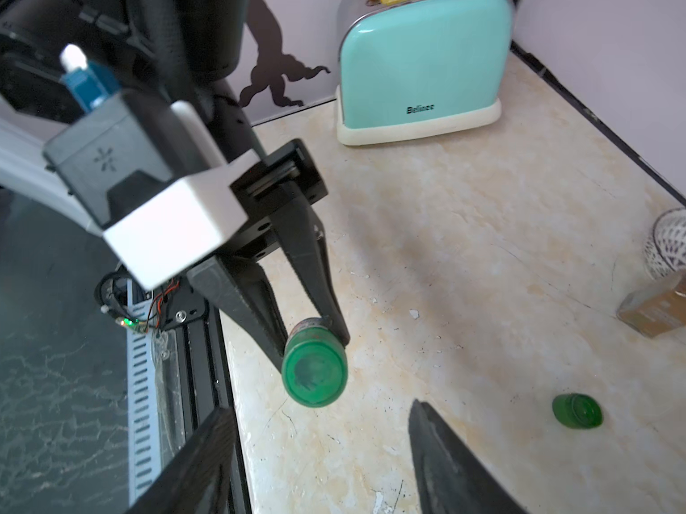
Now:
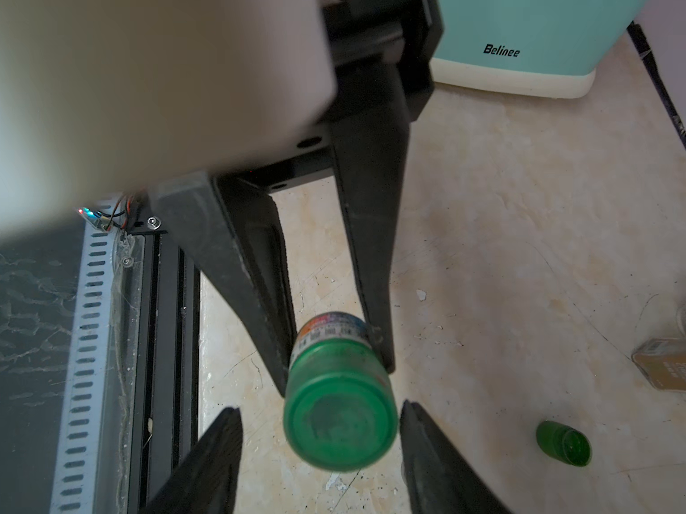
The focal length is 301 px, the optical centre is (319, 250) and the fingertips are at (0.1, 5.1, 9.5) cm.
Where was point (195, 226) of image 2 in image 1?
[213, 286]
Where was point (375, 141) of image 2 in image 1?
[291, 218]
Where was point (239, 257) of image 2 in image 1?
[240, 297]
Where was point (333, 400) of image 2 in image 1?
[304, 360]
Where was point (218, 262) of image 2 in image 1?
[230, 302]
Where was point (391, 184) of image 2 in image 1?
[307, 236]
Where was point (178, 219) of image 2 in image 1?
[204, 284]
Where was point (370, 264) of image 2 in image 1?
[311, 280]
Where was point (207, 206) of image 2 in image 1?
[218, 273]
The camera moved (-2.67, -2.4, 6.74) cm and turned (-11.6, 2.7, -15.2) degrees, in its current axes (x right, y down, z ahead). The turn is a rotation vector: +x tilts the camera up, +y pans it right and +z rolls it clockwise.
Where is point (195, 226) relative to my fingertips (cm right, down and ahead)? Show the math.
Same point in image 1: (213, 286)
Lens distortion: small, but non-square pixels can throw off triangulation
Depth ≈ 8.5 cm
Right of the camera = (x - centre x) × depth / focal length = (195 - 319) × 8.5 / 301 = -3.5 cm
Down from the camera = (y - centre y) × depth / focal length = (226 - 250) × 8.5 / 301 = -0.7 cm
Offset = (right, down, depth) - fingertips = (-3.5, -0.7, 8.5) - (0.1, 5.1, 9.5) = (-3.6, -5.8, -1.0) cm
Between the fingers? no
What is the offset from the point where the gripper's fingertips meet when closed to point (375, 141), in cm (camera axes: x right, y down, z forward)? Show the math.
Same point in image 1: (291, 218)
Lens distortion: small
Without the rotation = (291, 218) rotated by (11.6, -2.7, 15.2) degrees = (293, 146)
Shift in x = 293 - 375 = -82 px
Pixels from centre = 293 - 319 = -26 px
Depth = (focal length × move right - pixels from centre × move ahead) / shift = (301 × (-2.67) - (-26) × 6.74) / (-82) = (-803.67 - (-175.24)) / (-82) = -628.43 / (-82) = 7.7 cm
Right of the camera ≈ 1.4 cm
Down from the camera ≈ -2.6 cm
Offset = (right, down, depth) - fingertips = (1.4, -2.6, 7.7) - (0.1, 5.1, 9.5) = (1.3, -7.7, -1.8) cm
Between the fingers? no
